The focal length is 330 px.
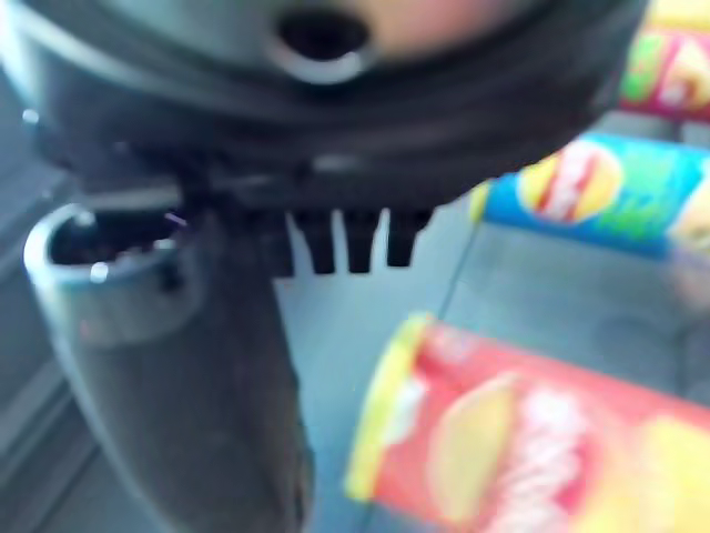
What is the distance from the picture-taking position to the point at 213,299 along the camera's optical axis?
0.064m

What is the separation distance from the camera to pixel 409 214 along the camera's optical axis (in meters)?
0.073

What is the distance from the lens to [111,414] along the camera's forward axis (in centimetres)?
6.7

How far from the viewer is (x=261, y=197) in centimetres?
6.0

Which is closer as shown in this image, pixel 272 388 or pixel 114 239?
pixel 114 239

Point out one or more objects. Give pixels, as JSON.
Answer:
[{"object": "blue can", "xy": [599, 194]}, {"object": "red can", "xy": [521, 445]}]

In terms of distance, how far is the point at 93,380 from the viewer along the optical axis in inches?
2.49

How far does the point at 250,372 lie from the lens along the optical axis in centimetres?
7.5

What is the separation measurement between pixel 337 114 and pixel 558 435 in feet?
0.412

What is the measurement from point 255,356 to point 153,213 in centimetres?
3.6

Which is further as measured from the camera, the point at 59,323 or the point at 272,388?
the point at 272,388

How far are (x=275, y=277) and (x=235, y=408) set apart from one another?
1.19 inches

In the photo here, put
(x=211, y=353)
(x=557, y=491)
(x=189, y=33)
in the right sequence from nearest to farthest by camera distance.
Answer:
1. (x=189, y=33)
2. (x=211, y=353)
3. (x=557, y=491)

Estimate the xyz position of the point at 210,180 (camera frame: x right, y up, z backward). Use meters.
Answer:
(-0.024, 0.016, -0.056)

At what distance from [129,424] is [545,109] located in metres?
0.094

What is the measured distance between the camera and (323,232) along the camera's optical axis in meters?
0.074

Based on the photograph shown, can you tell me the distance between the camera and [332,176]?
57mm

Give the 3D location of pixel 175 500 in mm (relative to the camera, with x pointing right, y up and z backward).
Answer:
(-41, -51, -77)
